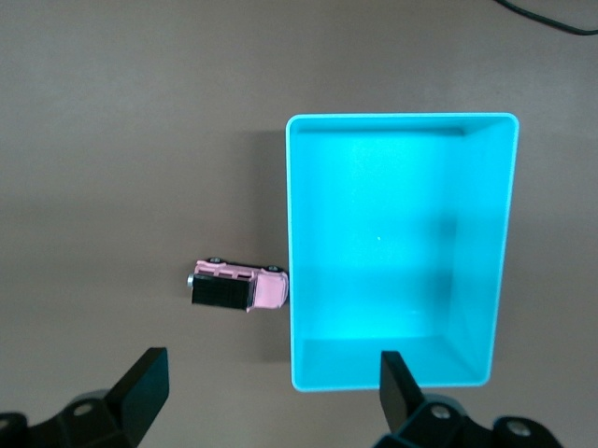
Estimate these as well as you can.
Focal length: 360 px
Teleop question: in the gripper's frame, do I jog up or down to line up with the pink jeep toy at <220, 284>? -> Down
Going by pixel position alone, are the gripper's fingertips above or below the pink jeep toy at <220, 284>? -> Below
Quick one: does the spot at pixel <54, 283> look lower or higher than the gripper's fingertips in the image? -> Higher
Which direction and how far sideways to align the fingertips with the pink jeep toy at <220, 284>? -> Left by 8.8 cm
